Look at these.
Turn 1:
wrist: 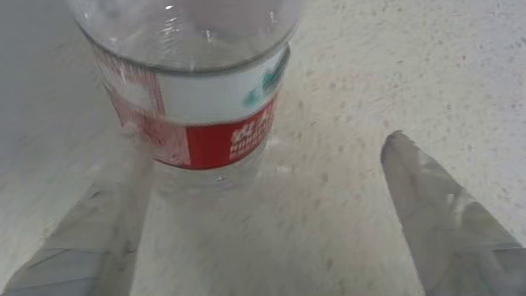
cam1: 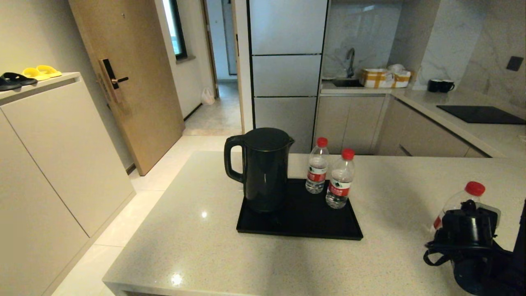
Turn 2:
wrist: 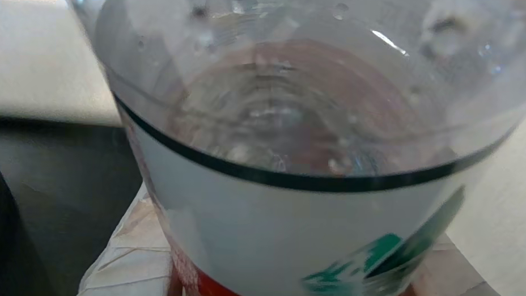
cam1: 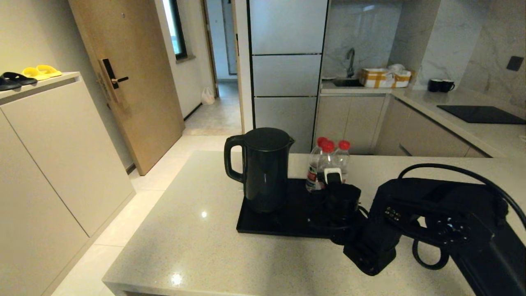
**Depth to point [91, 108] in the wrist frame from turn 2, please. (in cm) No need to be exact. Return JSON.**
{"answer_cm": 24}

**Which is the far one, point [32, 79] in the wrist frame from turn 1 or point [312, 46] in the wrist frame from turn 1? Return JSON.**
{"answer": "point [312, 46] in the wrist frame from turn 1"}

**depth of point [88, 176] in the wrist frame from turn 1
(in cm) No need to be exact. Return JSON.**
{"answer_cm": 18}

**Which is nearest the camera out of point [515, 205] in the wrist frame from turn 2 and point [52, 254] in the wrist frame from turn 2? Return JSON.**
{"answer": "point [52, 254] in the wrist frame from turn 2"}

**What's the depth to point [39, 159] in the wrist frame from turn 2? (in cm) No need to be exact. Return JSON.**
{"answer_cm": 21}

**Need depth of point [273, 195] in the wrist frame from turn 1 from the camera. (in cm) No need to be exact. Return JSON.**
{"answer_cm": 19}

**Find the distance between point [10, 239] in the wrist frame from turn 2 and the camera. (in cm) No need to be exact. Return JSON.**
{"answer_cm": 17}

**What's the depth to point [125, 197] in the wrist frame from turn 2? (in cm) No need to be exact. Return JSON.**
{"answer_cm": 20}

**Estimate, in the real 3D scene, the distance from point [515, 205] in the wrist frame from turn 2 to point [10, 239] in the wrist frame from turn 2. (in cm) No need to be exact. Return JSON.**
{"answer_cm": 32}

